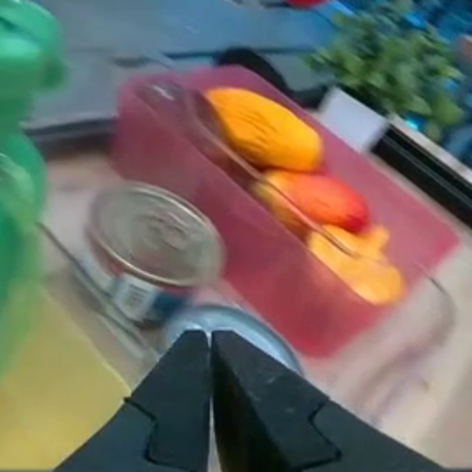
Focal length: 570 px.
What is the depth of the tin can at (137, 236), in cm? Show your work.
Physical size ≈ 8.4 cm
Edges: (101, 193), (189, 299)
Apparent size = sqrt((189 - 101)^2 + (299 - 193)^2) = 138 px
Depth = focal length * physical size / apparent size = 570 * 8.4 / 138 = 34.7 cm
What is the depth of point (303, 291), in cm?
36.7
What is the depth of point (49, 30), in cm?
15.2
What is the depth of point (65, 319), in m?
0.33
